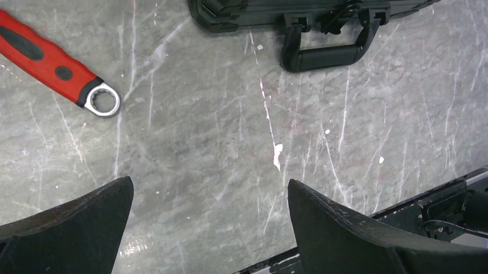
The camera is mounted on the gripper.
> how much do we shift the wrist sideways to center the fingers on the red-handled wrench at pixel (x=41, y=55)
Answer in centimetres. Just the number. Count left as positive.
15.3
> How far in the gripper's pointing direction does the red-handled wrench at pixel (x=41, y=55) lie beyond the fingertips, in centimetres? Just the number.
13.5
